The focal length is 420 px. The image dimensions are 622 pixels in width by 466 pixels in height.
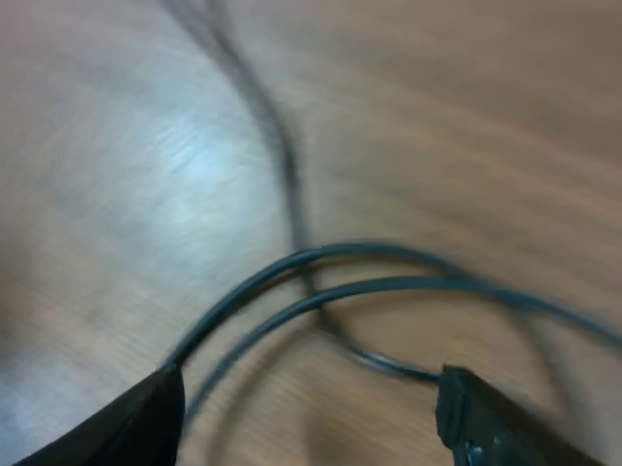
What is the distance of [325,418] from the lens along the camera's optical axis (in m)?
0.14

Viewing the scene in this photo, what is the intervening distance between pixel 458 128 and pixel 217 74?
95 millimetres

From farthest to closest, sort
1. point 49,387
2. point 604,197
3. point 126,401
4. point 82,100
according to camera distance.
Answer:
1. point 82,100
2. point 49,387
3. point 604,197
4. point 126,401

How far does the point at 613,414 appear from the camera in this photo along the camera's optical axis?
0.12m

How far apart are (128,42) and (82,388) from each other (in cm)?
14.0

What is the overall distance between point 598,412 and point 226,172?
0.14 m

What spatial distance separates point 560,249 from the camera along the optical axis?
13.1 centimetres

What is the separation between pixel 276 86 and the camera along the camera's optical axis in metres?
0.16

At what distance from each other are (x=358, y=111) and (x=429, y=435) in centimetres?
11.1

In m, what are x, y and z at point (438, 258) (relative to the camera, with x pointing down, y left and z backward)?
(0.008, -0.042, -0.138)

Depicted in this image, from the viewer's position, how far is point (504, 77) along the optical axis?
145mm

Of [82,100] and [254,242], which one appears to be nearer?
[254,242]

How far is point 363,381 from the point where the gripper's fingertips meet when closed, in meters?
0.04

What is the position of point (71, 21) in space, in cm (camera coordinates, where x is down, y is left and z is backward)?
(-9.4, 10.6, -18.5)

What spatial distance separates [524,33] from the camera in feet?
0.48

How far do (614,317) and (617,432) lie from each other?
3.3cm

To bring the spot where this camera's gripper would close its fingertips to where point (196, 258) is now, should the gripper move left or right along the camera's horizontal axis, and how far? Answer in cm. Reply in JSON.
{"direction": "left", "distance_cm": 4.3}

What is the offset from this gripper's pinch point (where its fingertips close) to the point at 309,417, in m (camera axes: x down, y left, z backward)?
(0.025, 0.002, -0.041)

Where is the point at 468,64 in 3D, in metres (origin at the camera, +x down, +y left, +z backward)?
(-0.061, -0.056, -0.148)

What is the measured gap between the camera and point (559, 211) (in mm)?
134

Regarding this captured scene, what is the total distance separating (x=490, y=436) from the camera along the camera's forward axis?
2.79 inches

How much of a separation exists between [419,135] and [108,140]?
0.12 m

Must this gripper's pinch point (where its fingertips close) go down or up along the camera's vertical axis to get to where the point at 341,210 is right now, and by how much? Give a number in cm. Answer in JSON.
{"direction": "up", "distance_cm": 4.3}

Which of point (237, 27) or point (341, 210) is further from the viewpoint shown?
point (237, 27)

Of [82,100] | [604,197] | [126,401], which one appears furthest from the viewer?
[82,100]

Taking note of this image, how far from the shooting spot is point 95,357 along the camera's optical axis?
15.3 cm
